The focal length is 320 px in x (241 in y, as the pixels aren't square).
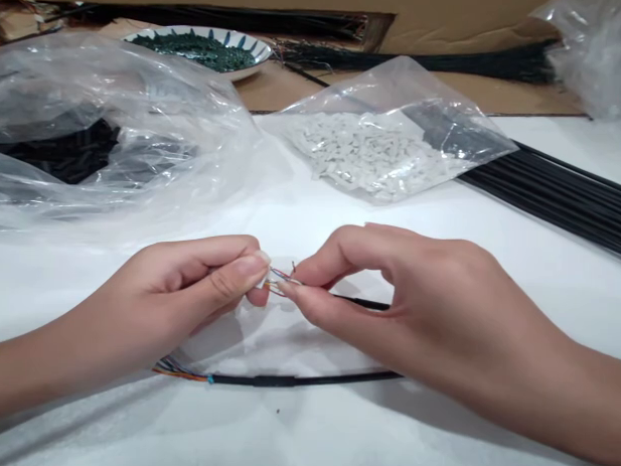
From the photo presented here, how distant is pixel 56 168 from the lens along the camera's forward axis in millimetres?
233

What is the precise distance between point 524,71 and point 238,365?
1.874ft

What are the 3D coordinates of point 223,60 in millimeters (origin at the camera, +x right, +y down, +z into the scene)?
(-109, -286, 382)

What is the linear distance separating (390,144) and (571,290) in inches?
7.79

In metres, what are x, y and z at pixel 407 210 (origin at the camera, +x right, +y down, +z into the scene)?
(0.077, -0.024, 0.262)

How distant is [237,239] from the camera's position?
0.485ft

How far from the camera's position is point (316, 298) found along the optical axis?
134 mm

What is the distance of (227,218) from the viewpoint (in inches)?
9.17

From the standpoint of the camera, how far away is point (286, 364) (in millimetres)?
170

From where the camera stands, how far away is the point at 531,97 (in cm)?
42.9

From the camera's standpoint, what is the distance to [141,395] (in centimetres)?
15.1

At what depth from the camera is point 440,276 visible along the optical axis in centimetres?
10.0

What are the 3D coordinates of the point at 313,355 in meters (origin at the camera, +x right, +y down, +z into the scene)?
(0.001, 0.089, 0.175)

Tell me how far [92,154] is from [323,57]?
329mm

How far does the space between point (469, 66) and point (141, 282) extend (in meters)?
0.545

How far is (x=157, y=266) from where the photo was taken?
127 mm
